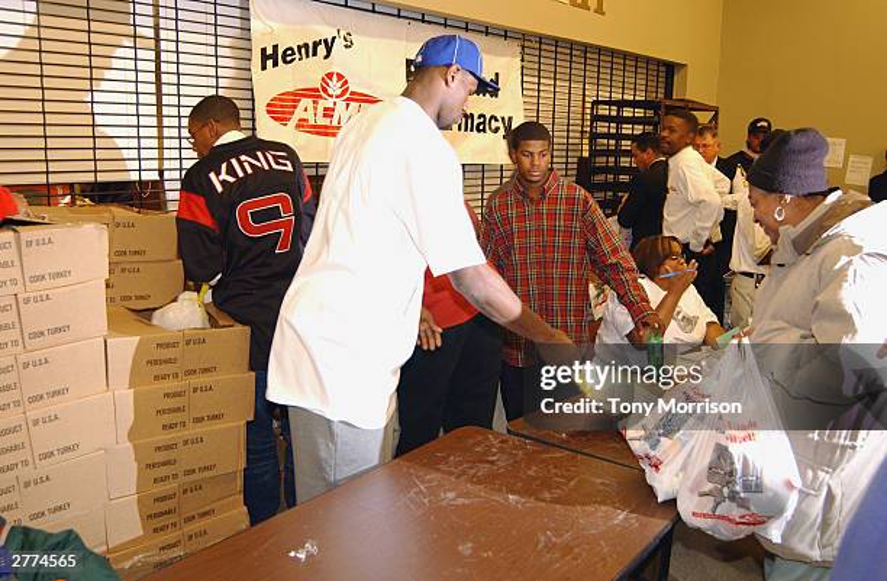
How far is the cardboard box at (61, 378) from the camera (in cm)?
211.3
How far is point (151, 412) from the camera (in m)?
2.33
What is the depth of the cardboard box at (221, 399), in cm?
246.9
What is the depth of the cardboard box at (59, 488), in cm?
214.5
